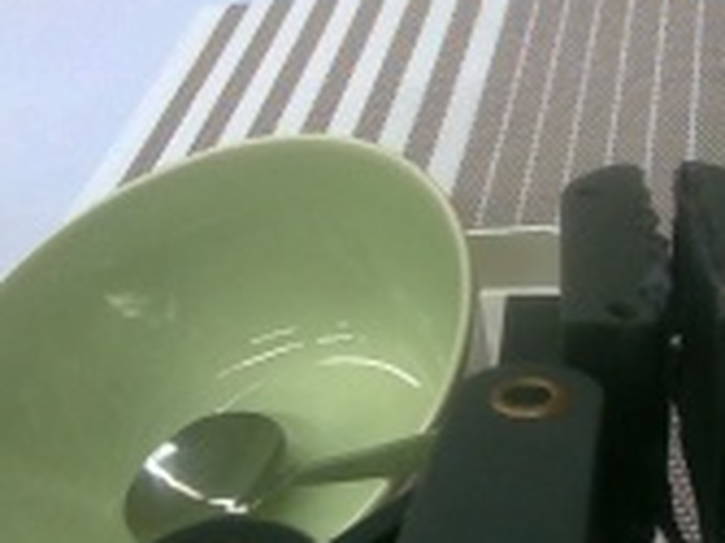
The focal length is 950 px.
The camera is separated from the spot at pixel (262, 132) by 36.0 centimetres.
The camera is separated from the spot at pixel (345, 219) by 23.6 centimetres.
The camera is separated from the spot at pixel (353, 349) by 25.5 centimetres.
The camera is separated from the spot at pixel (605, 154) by 28.4 centimetres.
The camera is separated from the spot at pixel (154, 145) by 38.1 centimetres.
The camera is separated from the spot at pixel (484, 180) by 29.8 centimetres.
